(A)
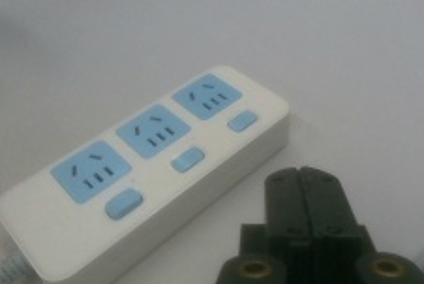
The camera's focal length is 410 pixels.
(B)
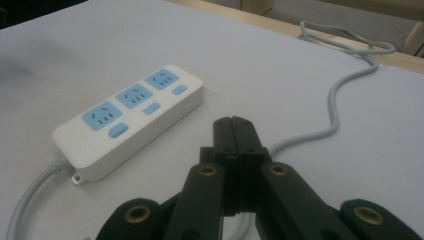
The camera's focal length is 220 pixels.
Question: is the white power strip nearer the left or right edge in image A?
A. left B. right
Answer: A

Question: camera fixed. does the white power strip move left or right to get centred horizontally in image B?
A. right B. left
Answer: A

